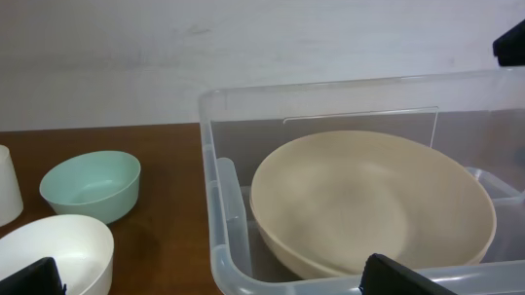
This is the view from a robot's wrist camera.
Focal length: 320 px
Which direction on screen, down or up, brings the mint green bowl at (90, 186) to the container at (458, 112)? up
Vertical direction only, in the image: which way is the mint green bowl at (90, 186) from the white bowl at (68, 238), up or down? up
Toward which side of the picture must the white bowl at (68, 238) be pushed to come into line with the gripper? right
